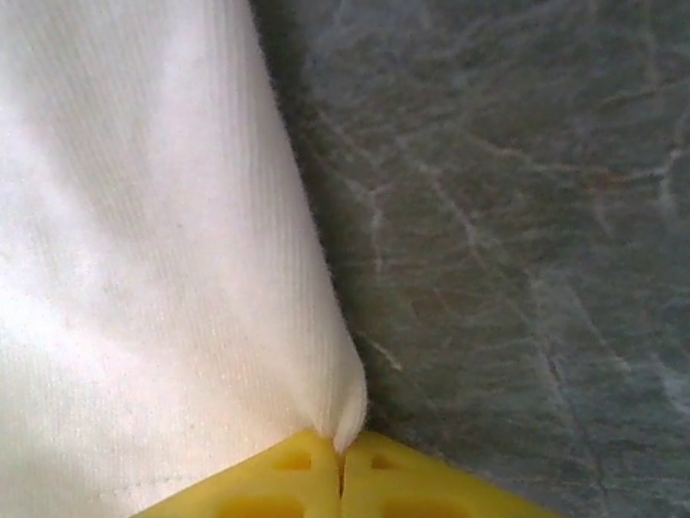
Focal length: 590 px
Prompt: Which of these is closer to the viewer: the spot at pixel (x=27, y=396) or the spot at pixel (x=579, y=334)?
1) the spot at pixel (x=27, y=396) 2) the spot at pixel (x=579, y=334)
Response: 2

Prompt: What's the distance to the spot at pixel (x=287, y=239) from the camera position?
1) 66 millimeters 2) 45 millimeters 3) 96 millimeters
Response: 1

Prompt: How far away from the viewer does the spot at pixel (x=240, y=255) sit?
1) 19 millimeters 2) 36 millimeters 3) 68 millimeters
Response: 3

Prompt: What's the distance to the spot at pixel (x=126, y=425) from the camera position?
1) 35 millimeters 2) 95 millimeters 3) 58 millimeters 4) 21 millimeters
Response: 2

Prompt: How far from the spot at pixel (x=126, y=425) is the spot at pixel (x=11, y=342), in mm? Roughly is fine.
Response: 22 millimeters

